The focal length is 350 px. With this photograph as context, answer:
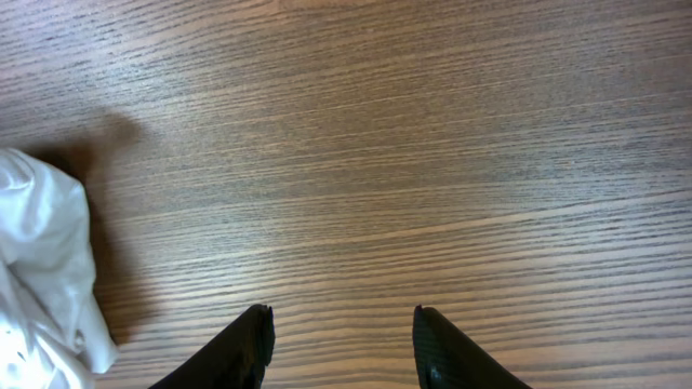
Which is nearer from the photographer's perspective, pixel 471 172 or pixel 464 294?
pixel 471 172

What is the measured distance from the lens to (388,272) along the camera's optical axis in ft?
0.715

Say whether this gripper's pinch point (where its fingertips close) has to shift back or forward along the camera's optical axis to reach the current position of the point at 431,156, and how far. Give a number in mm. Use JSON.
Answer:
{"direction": "forward", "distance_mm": 90}

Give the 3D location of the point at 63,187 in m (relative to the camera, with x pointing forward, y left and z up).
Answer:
(0.201, 0.162, 0.003)

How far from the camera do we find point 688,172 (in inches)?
7.00

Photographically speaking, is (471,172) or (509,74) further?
(471,172)

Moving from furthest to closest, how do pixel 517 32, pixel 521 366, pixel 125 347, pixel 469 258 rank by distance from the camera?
pixel 125 347 > pixel 521 366 > pixel 469 258 > pixel 517 32

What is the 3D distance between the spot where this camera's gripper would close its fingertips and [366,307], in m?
0.143

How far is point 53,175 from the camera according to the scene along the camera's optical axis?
0.197 m

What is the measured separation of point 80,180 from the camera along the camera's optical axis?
20.8cm

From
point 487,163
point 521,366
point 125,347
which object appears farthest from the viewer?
point 125,347

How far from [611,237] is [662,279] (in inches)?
1.81

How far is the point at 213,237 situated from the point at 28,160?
10.7cm

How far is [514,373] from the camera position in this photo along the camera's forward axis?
246mm

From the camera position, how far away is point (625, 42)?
0.511 feet

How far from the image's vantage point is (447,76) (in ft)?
0.550

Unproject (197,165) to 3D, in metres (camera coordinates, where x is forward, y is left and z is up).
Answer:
(0.198, 0.082, 0.015)

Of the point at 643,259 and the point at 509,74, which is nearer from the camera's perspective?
the point at 509,74

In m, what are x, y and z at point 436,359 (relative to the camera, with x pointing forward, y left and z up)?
(0.077, -0.021, -0.037)

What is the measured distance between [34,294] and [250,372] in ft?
0.733

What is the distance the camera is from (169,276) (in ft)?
0.764

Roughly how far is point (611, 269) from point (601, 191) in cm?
5.4

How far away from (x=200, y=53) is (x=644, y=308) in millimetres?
295

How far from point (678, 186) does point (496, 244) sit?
0.094 metres

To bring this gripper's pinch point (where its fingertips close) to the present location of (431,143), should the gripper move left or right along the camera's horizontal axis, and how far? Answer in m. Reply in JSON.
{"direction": "right", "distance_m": 0.046}

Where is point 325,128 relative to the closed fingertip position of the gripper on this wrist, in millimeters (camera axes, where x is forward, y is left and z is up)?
(88, 9, 69)

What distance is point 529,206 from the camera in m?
0.192
